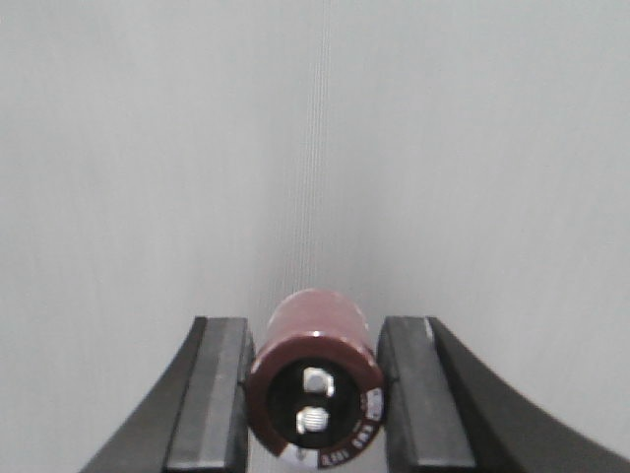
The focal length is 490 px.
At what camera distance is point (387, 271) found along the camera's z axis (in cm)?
28.7

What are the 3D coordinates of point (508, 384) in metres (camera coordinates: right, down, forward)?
(0.034, 0.029, 0.086)

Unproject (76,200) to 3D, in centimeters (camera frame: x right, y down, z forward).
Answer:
(-13.8, -1.1, 28.6)

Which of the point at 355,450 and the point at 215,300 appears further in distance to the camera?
the point at 215,300

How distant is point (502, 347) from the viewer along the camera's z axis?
0.290 m

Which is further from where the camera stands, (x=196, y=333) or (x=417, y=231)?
(x=417, y=231)

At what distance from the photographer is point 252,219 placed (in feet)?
0.946

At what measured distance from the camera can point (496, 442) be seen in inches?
2.72

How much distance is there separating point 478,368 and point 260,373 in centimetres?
4.2

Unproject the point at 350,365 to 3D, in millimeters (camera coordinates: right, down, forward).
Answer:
(8, 29, 98)

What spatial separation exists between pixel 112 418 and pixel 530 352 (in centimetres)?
24.1

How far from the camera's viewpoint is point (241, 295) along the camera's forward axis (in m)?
0.289

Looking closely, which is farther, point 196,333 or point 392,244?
point 392,244

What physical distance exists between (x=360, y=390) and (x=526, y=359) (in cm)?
22.4

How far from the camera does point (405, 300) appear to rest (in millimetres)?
290

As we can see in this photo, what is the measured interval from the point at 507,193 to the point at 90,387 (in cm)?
26.9

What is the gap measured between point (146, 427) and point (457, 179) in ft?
0.818

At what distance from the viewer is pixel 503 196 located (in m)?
0.289

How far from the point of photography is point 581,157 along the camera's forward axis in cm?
29.4

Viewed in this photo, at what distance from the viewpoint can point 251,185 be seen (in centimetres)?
29.2

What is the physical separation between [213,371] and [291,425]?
2.2 centimetres
